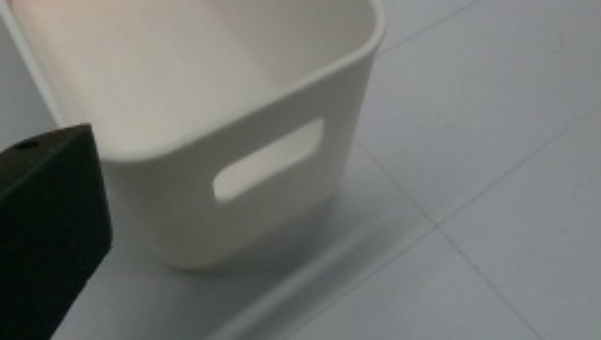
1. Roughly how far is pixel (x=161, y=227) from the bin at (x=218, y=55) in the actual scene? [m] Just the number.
0.130
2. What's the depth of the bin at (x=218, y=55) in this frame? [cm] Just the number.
27.2
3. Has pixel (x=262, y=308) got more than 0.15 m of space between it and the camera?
yes
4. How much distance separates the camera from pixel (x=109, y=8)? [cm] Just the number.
29.0
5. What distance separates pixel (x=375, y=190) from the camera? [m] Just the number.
0.231
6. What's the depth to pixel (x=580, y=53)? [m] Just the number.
0.276
